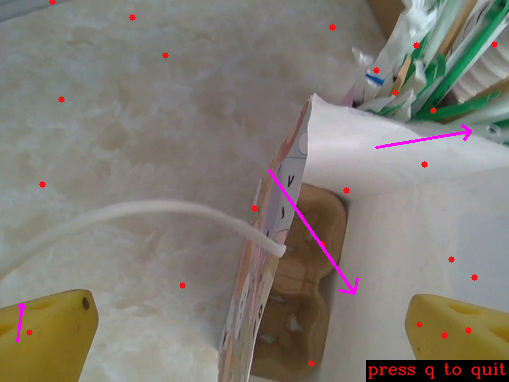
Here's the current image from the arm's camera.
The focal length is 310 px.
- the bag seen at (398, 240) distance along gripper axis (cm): 14.5
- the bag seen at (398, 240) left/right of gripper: right
